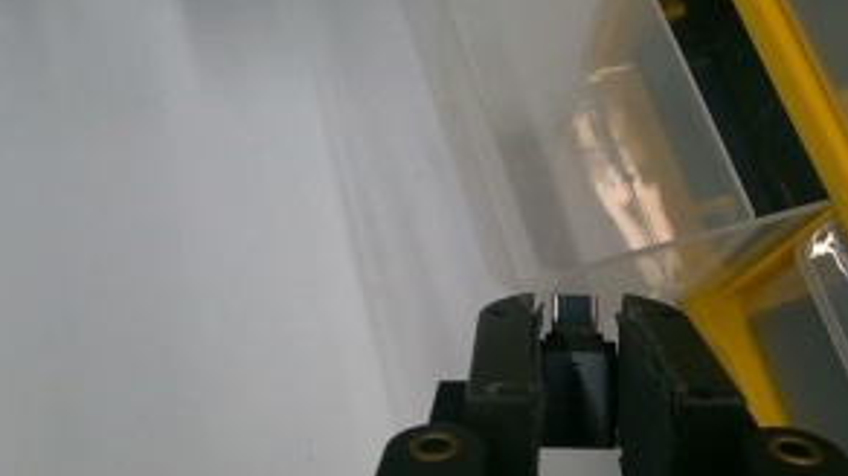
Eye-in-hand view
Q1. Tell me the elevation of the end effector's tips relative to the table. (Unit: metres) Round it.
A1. I'd estimate 0.15 m.

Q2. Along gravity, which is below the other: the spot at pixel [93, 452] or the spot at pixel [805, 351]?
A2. It's the spot at pixel [93, 452].

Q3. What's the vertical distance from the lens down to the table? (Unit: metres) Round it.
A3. The camera is at 0.26 m.

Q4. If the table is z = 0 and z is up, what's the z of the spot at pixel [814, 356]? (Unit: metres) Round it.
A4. Its height is 0.05 m.

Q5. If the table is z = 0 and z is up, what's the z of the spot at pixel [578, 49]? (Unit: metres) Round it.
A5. It's 0.04 m up.

